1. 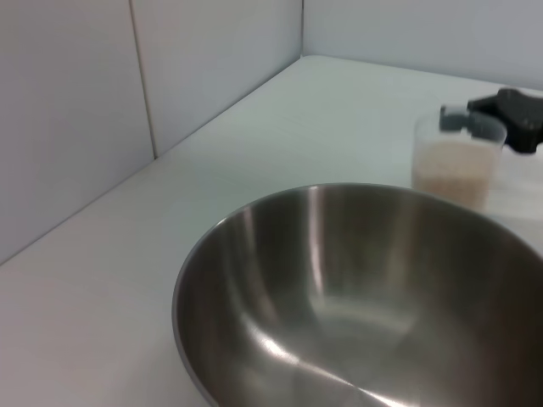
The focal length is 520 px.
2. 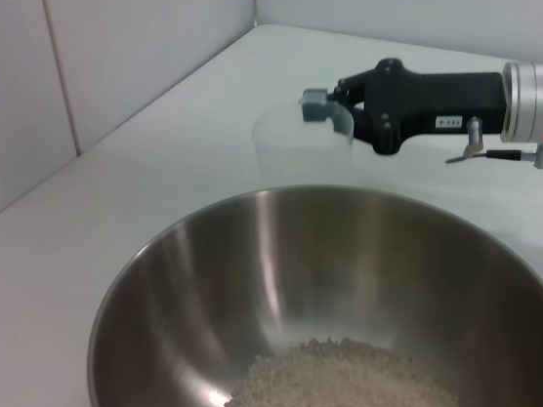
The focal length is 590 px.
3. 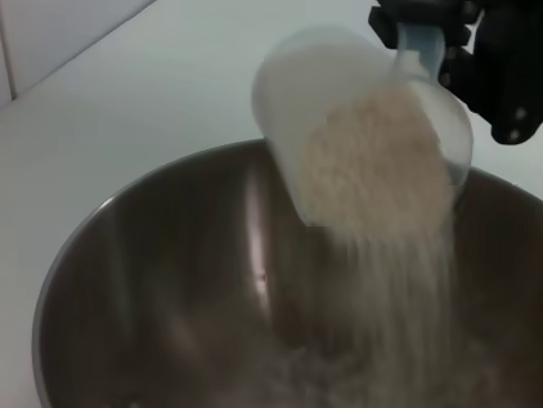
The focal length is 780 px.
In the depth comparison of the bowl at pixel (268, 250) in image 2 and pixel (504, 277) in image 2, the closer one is pixel (504, 277) in image 2.
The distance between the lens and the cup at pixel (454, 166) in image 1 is 45 cm.
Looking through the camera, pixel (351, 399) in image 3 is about 36 cm away.
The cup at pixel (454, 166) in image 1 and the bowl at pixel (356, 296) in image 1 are 15 cm apart.
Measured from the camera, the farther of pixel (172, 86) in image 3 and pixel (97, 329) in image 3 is pixel (172, 86) in image 3.
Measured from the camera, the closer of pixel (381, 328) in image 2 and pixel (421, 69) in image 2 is pixel (381, 328) in image 2.
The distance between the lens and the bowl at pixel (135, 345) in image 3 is 35 cm.
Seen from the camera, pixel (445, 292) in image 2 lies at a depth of 35 cm.
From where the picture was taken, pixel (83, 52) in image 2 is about 53 cm away.
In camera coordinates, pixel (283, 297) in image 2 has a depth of 38 cm.
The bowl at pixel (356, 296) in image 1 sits 39 cm from the camera.
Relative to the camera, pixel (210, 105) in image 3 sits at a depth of 56 cm.
